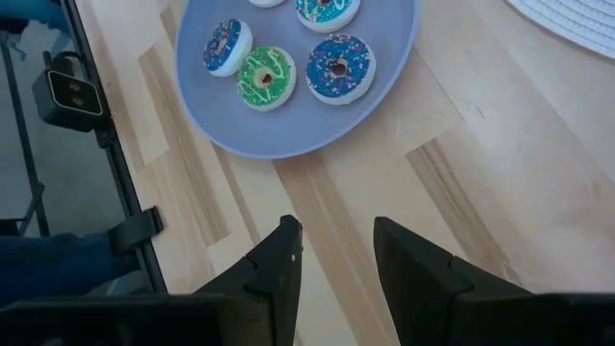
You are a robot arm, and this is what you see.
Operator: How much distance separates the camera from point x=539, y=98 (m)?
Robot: 0.186 m
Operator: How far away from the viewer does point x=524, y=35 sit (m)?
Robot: 0.193 m
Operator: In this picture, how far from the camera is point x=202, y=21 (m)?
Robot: 0.272 m
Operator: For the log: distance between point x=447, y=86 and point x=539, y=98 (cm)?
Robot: 5.2 cm
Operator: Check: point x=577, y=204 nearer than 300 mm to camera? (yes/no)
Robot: yes
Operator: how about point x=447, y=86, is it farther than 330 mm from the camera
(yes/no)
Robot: no
